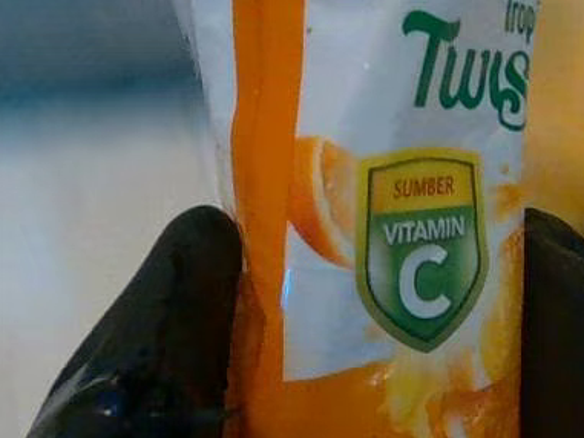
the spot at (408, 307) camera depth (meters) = 0.074
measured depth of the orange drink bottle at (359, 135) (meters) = 0.073
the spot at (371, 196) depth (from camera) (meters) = 0.073
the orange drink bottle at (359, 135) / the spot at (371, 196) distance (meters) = 0.007
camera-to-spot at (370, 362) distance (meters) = 0.074
